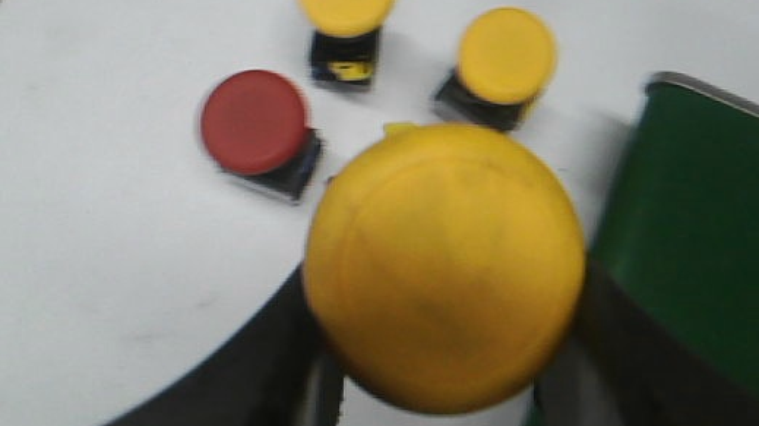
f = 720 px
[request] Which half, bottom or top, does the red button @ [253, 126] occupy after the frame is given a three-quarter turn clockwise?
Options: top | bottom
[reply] bottom
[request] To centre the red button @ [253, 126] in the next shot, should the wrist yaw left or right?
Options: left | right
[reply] left
